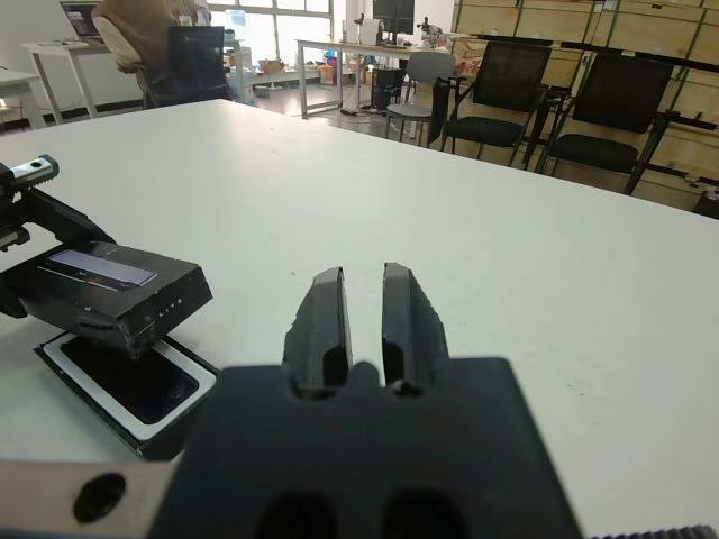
the spot at (217, 295) observed depth ... 25.8 cm.
the spot at (427, 270) z-depth ... 30.6 cm.
d(the spot at (217, 295), the spot at (590, 193)) ... 50.2 cm.
sensor-to-spot at (470, 275) distance ... 30.3 cm.
